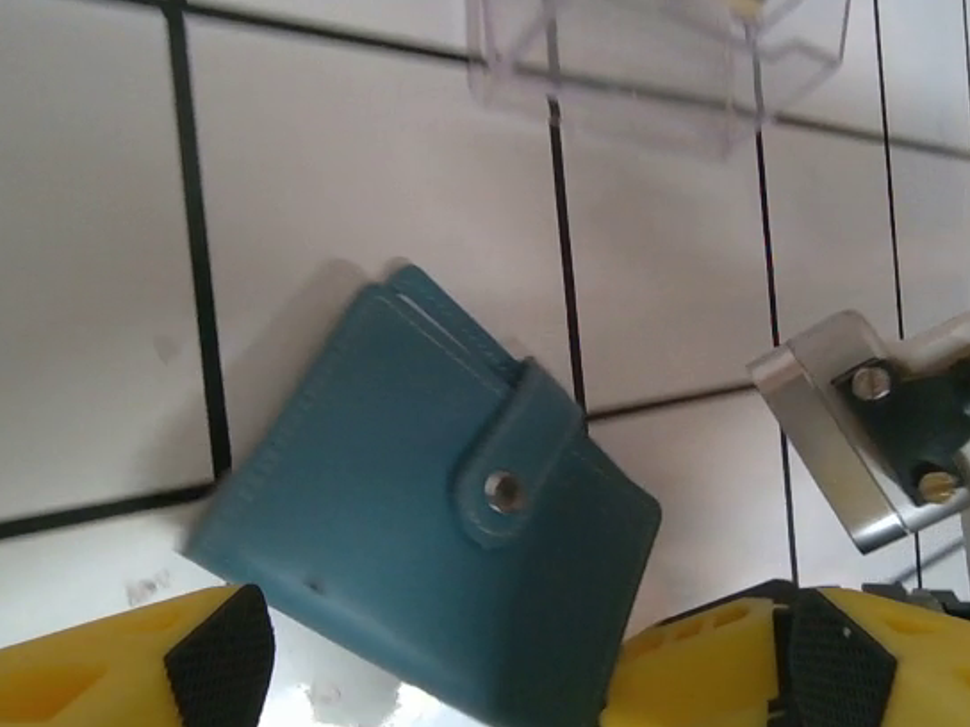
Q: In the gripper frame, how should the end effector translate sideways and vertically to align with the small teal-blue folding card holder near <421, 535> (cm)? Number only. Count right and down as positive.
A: (-2.3, 2.9)
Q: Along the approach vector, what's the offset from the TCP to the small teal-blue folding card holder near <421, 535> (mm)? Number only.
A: 52
